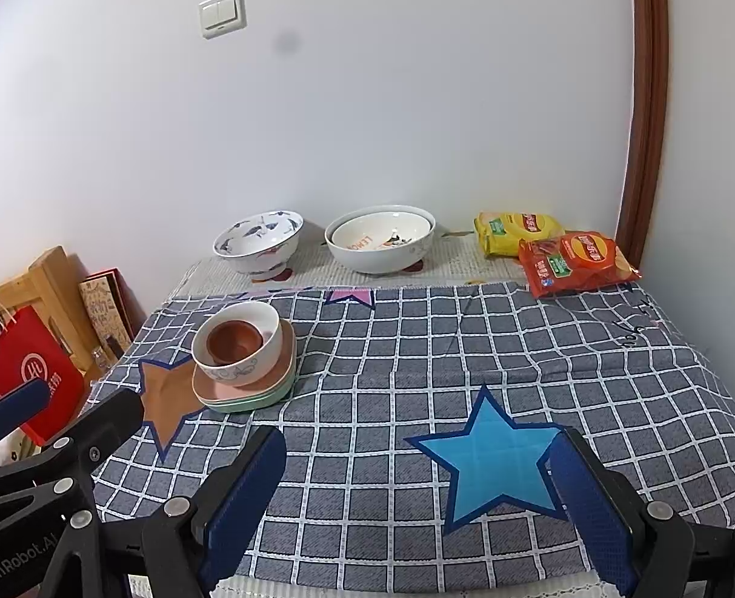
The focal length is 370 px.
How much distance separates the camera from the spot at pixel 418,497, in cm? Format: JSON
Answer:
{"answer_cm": 31.6}
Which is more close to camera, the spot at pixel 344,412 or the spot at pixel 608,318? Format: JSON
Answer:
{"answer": "spot at pixel 344,412"}
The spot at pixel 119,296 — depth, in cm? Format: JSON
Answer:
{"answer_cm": 87.9}
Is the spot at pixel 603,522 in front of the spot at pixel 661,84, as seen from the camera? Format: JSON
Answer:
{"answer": true}
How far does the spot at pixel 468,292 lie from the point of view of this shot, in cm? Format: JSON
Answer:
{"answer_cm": 56.0}
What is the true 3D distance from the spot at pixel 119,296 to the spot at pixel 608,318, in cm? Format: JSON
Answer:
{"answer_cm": 113.1}
